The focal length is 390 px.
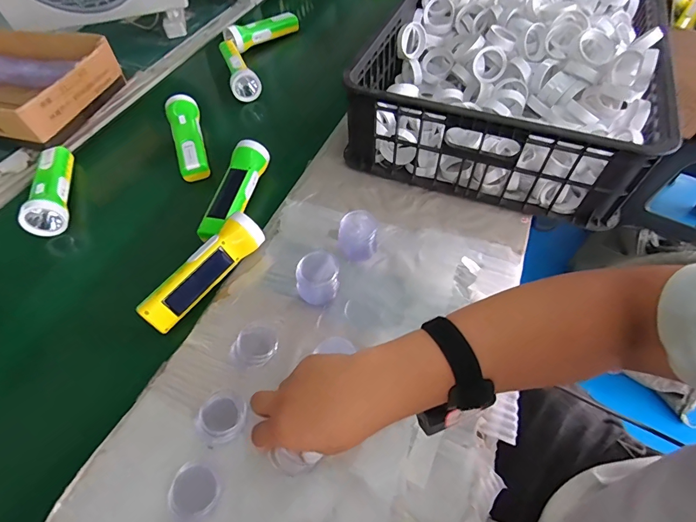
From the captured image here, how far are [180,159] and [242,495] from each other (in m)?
0.469

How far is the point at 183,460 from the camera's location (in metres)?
0.374

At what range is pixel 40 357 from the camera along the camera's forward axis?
34.92 inches

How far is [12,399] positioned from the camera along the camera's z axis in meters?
0.830

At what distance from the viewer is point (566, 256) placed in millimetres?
1477

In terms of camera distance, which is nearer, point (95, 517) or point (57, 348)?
point (95, 517)

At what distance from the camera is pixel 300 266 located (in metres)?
0.430

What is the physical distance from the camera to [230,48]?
76.6cm

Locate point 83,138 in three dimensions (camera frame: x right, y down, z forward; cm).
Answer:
(-45.9, -21.3, 67.6)

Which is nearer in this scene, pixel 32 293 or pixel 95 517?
pixel 95 517

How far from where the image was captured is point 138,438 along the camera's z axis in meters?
0.384

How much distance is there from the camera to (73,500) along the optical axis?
1.154 ft

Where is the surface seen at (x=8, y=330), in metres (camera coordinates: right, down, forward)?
(-0.734, 0.150, 0.845)

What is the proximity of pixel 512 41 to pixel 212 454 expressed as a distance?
70.0 cm

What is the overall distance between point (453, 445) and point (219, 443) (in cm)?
22.4

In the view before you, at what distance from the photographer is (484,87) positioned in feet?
2.049

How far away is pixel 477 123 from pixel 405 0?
1.109 ft

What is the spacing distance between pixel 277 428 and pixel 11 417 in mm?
853

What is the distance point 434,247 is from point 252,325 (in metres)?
0.250

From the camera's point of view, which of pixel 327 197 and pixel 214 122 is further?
pixel 214 122

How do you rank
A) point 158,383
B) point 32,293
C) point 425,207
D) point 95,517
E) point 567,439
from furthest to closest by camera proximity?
point 32,293, point 425,207, point 567,439, point 158,383, point 95,517

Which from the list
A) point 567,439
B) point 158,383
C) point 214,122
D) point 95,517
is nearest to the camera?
point 95,517

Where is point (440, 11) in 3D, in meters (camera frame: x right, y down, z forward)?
(0.167, -0.450, 0.703)
